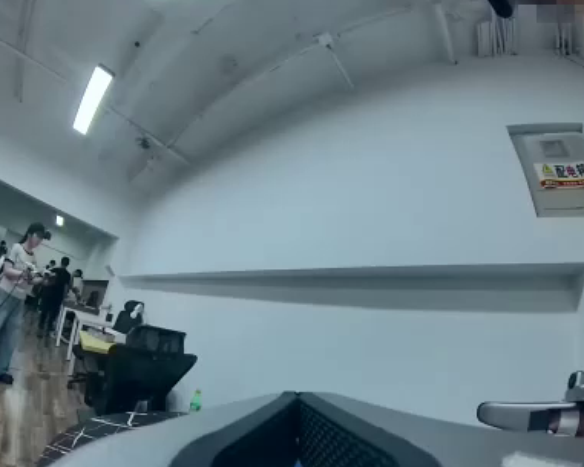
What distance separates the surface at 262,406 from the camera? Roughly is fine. Approximately 8 centimetres
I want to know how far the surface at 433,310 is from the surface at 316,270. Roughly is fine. Approximately 60 centimetres
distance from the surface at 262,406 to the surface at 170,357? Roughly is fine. Approximately 135 centimetres
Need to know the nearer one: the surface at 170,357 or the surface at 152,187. The surface at 170,357
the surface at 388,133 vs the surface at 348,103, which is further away The surface at 348,103
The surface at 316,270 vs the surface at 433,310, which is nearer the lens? The surface at 433,310
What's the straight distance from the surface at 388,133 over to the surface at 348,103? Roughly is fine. Approximately 57 centimetres
